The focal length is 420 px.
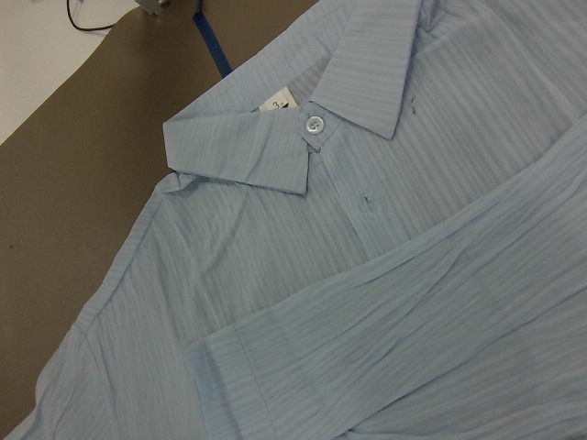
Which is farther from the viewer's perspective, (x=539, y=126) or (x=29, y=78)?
(x=29, y=78)

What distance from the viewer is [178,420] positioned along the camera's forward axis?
294 mm

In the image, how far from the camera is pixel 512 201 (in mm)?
227

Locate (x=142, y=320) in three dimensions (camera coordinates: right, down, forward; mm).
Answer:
(-116, 78, 325)

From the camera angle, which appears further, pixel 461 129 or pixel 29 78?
pixel 29 78

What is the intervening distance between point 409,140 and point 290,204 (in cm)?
8.7

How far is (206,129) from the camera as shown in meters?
0.321

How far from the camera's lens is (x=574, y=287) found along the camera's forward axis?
0.207m

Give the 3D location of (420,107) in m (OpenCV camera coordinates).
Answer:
(0.077, -0.068, 0.258)

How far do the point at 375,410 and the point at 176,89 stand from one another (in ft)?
0.923

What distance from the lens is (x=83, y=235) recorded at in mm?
370

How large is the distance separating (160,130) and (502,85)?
0.255 meters

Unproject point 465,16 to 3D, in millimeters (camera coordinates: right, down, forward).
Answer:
(103, -122, 256)

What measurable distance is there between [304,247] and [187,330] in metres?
0.107

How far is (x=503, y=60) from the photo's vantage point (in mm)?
242

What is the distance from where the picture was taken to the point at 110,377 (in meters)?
0.328

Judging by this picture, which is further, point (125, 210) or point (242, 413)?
point (125, 210)

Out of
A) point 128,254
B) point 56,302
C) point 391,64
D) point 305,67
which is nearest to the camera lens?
point 391,64

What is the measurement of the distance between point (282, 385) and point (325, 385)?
0.029 metres

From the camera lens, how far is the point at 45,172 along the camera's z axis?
0.407 metres

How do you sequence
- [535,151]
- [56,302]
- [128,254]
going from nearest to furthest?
[535,151] < [128,254] < [56,302]

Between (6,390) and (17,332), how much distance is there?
0.169ft

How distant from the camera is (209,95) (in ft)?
1.089
